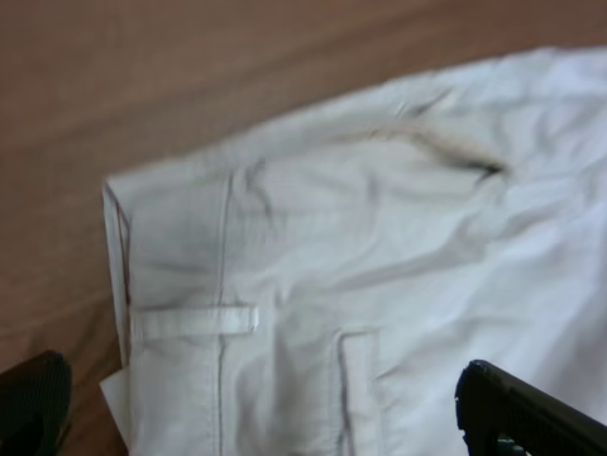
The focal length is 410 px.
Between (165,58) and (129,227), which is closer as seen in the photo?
(129,227)

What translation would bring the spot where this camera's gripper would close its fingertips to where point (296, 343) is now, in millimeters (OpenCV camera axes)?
(5, 27, 121)

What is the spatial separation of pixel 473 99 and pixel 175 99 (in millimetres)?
188

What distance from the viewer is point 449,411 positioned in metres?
0.230

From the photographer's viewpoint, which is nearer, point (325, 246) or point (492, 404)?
point (492, 404)

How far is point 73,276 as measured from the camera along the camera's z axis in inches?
7.65

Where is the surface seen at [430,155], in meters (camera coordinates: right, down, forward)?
(0.077, -0.044, 0.258)

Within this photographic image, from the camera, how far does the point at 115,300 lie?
0.197m

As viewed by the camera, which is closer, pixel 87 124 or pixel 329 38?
pixel 87 124

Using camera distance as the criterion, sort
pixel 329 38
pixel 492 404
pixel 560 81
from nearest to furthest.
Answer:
pixel 492 404, pixel 329 38, pixel 560 81

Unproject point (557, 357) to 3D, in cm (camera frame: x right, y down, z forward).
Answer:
(14.9, 7.6, 25.3)

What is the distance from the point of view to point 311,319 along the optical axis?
221mm

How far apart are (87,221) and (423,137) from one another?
0.199m

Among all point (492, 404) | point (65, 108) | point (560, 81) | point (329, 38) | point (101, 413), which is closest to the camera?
point (492, 404)

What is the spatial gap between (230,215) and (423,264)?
11.4cm

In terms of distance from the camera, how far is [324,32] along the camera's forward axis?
25.7 centimetres

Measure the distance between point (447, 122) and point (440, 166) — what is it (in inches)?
1.20

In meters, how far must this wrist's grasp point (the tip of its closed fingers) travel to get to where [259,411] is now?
0.125

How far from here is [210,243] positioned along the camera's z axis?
215 mm

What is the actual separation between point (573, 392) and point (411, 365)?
103mm

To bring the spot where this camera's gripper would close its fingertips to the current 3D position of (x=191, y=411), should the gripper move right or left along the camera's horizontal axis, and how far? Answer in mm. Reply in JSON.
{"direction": "left", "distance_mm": 46}

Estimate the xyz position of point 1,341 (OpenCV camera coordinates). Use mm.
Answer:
(-143, 54, 181)

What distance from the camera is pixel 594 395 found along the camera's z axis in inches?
10.03

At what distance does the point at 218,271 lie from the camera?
0.213 meters

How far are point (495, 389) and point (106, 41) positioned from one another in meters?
0.244

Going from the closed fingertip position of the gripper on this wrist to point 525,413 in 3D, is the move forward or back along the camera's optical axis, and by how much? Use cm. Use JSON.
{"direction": "back", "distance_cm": 2.0}

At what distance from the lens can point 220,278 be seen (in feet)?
0.697
